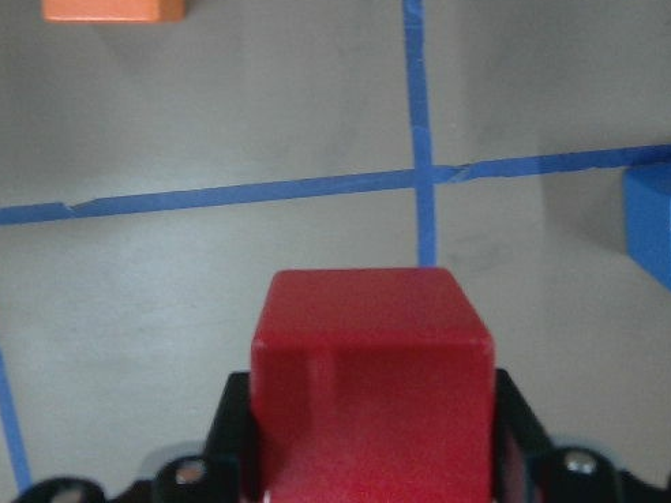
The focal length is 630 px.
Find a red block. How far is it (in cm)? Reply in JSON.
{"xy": [373, 380], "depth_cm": 13.0}
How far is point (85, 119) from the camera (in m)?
0.33
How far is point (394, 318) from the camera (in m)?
0.14
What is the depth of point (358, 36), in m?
0.31
